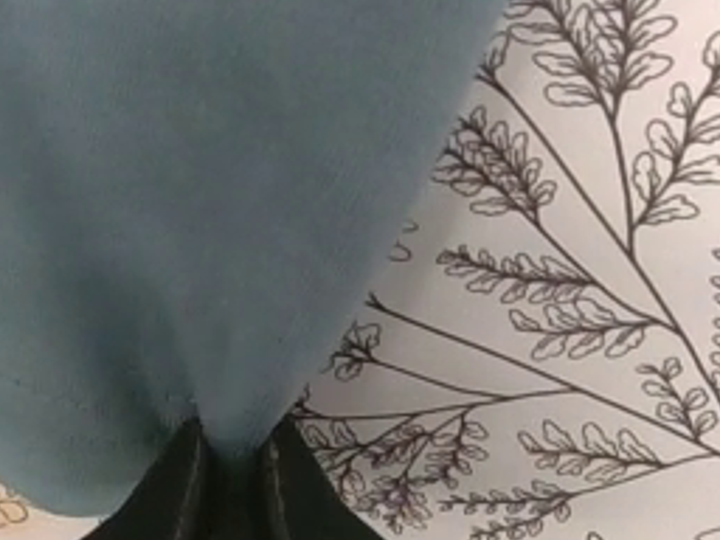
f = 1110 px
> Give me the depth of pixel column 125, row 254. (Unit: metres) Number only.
0.129
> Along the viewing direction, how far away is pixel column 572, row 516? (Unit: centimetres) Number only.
15.3
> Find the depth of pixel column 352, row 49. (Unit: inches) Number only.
4.4
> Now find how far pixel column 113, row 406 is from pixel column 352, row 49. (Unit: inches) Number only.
2.3
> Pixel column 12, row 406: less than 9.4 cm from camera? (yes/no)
no
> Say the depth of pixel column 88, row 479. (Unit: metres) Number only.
0.151
